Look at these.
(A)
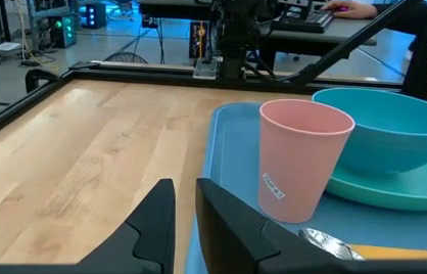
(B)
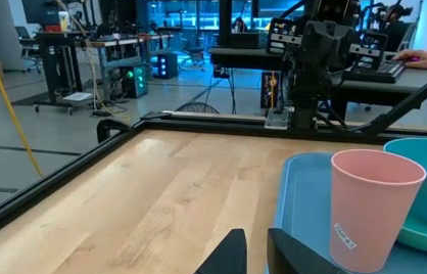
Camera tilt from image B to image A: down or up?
down
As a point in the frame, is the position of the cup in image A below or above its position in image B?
above
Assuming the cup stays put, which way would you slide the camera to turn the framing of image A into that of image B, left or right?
left
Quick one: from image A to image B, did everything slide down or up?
down
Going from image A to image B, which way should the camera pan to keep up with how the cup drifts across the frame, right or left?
right
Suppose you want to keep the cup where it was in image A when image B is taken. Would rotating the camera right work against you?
no
